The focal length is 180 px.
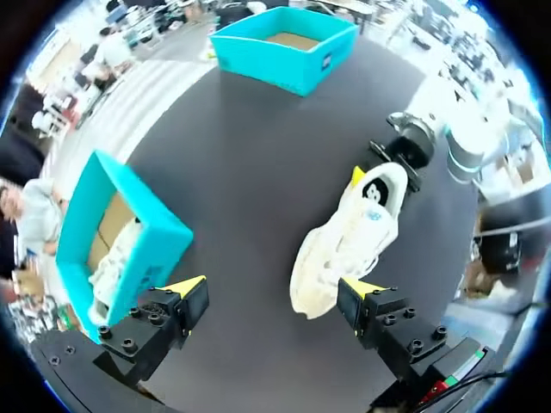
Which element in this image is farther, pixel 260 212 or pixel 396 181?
pixel 260 212

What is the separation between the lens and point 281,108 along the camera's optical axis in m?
0.383

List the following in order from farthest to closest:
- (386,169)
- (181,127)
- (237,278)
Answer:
(181,127), (237,278), (386,169)

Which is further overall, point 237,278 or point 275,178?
point 275,178

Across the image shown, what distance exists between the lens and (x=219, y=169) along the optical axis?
1.179 ft

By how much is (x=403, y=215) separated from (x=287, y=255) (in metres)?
0.266

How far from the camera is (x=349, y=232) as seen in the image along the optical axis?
236 millimetres

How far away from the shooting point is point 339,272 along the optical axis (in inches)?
9.20

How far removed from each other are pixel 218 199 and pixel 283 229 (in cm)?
14.0

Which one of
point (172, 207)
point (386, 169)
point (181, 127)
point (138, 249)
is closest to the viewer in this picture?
point (138, 249)

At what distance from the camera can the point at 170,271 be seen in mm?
315

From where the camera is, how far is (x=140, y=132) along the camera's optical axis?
4.431 feet

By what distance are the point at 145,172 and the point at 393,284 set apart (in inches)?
24.84

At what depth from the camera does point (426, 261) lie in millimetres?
300

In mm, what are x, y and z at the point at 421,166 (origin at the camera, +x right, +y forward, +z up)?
(255, 232, 77)

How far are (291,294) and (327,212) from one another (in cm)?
16.4

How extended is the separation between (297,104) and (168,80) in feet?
7.145

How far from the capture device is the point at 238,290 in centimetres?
31.4

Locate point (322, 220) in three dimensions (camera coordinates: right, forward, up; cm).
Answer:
(9.0, 33.1, -1.8)

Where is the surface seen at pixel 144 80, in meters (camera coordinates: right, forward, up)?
(-1.853, 1.580, 1.868)

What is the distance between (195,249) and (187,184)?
139 mm

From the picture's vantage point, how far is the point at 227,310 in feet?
1.006

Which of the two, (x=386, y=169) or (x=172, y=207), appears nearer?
(x=386, y=169)
